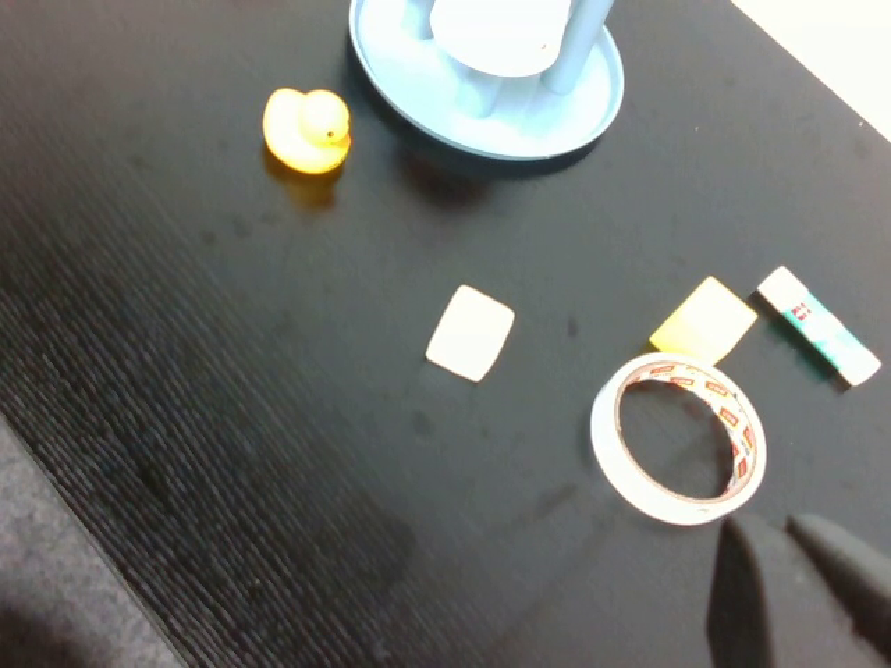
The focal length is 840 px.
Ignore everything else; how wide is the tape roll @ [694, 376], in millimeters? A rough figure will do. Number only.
96
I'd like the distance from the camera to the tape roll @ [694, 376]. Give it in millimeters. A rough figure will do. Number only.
497
